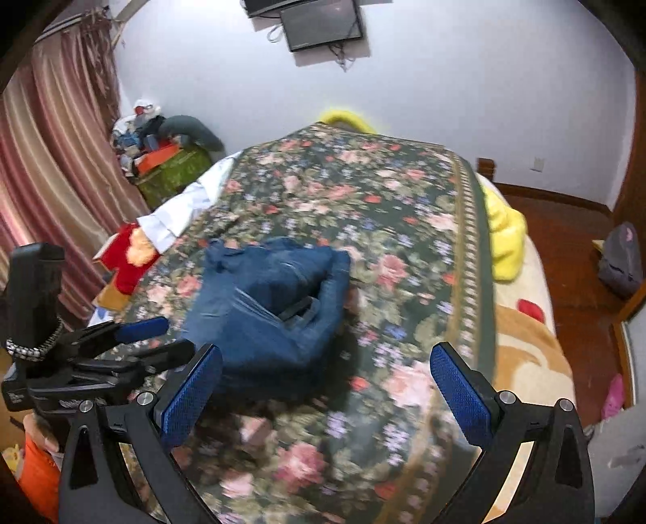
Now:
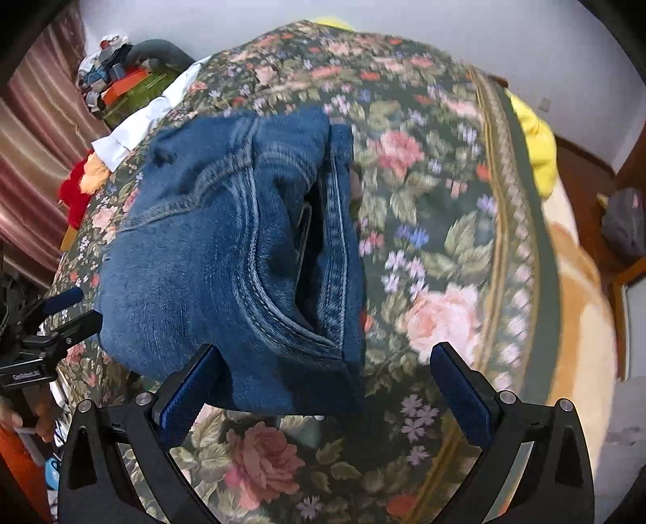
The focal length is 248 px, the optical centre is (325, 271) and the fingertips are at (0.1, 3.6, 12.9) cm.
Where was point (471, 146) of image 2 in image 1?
[444, 258]
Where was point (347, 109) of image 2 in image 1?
[355, 237]
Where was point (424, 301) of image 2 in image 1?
[399, 371]
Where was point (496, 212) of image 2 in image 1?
[451, 311]
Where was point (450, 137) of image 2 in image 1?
[428, 254]
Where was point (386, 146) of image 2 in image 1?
[383, 268]
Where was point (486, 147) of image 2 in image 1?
[455, 256]
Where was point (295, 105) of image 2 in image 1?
[319, 231]
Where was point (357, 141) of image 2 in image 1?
[359, 264]
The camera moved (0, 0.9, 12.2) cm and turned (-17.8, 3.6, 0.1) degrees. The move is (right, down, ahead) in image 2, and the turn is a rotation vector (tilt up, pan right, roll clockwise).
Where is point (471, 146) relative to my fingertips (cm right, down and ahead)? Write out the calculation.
Same point in image 1: (444, 258)
Lens distortion: too large to triangulate
Depth by eye: about 20.0 cm
Right of the camera: about 15.1 cm
Down from the camera: about -12.9 cm
Offset = (right, down, depth) - fingertips = (15.1, -12.9, 20.0) - (0.1, 3.6, 12.9) = (15.0, -16.5, 7.1) cm
Would closing now pinch that exact spot? no
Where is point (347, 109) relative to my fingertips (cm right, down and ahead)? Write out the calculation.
Same point in image 1: (355, 237)
Lens distortion: too large to triangulate
Depth by eye: about 22.5 cm
Right of the camera: about 2.3 cm
Down from the camera: about -17.5 cm
Offset = (right, down, depth) - fingertips = (2.3, -17.5, 22.5) - (0.1, 3.6, 12.9) = (2.2, -21.1, 9.6) cm
Would closing now pinch that exact spot? no
